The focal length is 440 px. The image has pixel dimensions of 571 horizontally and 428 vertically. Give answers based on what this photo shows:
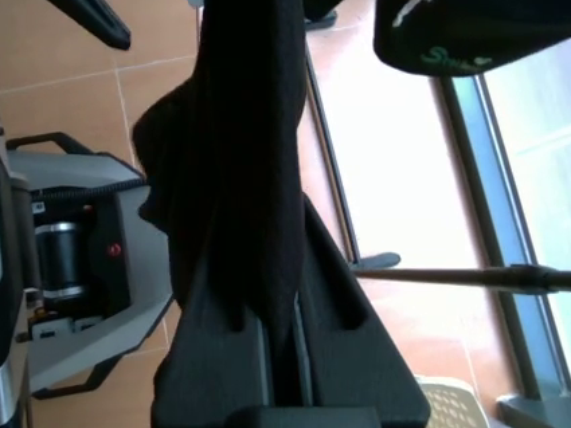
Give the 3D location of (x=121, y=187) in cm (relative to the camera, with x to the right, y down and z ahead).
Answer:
(-37.4, -6.1, 93.8)

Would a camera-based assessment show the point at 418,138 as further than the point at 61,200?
Yes

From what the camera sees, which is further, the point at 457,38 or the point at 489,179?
the point at 489,179

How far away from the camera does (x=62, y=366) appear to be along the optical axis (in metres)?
0.875

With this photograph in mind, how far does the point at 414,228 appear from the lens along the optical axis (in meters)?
1.268

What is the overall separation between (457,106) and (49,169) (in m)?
1.067

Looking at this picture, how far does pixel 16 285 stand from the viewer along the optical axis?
1.379 feet

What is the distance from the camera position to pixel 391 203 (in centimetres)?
127.1

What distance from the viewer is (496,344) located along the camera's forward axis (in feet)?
4.384

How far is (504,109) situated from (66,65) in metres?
1.241

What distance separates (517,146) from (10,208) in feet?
4.074

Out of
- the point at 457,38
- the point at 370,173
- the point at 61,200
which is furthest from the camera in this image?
the point at 370,173

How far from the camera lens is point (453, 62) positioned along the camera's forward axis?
25.64 inches

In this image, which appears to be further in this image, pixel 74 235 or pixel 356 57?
pixel 356 57

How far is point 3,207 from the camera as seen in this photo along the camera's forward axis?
41.3cm

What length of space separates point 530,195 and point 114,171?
1.085 m

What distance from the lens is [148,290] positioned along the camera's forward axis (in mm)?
931

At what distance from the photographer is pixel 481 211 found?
4.136ft

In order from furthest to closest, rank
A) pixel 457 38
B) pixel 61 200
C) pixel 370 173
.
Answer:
pixel 370 173, pixel 61 200, pixel 457 38

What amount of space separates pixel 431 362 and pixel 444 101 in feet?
2.469

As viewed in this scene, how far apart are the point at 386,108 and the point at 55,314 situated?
105.2 centimetres

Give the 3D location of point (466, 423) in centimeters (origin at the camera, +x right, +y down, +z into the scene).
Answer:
(39.9, 47.0, 102.4)

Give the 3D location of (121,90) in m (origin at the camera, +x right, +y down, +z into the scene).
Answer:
(-0.480, -0.360, 1.204)
